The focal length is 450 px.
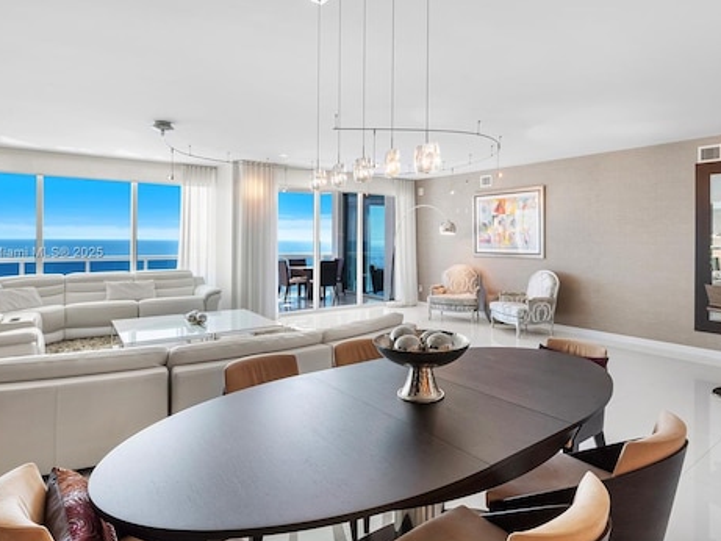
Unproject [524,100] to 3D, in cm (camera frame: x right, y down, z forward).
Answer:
(151, -156, 394)

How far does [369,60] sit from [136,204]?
601 centimetres

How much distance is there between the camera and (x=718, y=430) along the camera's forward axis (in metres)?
3.19

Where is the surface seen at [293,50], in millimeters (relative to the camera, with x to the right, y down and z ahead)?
(-459, -1543, 3152)

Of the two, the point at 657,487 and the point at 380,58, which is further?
the point at 380,58

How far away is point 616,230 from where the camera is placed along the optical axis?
5885 millimetres

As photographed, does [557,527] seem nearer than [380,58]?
Yes

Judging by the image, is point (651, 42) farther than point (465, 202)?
No

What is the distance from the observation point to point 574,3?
233cm

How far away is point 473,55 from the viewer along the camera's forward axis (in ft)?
10.0

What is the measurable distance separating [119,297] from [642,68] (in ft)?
22.8

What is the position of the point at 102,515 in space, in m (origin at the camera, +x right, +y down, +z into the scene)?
(-0.60, 0.57, 1.14)

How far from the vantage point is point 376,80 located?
3572 millimetres

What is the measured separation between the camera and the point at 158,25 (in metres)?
2.85

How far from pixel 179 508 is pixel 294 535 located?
143cm

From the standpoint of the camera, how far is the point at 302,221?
888cm

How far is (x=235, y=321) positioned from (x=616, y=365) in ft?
14.7

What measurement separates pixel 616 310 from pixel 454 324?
2548mm

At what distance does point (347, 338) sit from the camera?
3.52 m

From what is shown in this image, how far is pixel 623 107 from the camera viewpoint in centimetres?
400

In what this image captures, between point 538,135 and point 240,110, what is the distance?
3385 mm

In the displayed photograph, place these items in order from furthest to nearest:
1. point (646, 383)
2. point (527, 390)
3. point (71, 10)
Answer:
1. point (646, 383)
2. point (71, 10)
3. point (527, 390)

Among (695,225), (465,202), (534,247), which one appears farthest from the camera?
(465,202)
